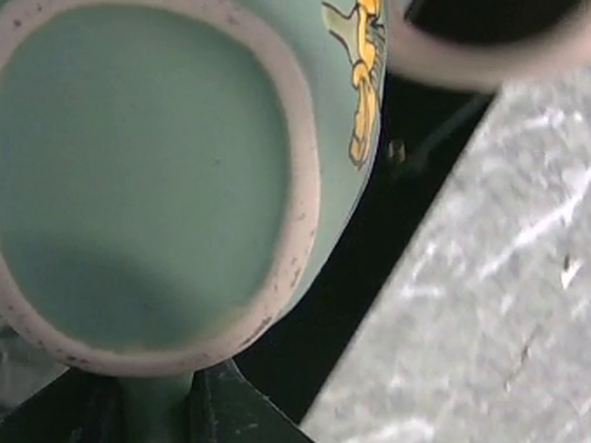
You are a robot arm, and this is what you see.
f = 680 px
1. What is the direct line distance between the spot at (251, 300) and the spot at (6, 6), in cm? Format: JSON
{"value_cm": 4.5}
2. Kindly provide the distance between the spot at (553, 227) and the spot at (54, 386). [cm] Format: JSON
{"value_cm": 30.7}
3. How far away from the viewer does the spot at (251, 300) sit, in cm? Format: JSON
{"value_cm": 8.6}
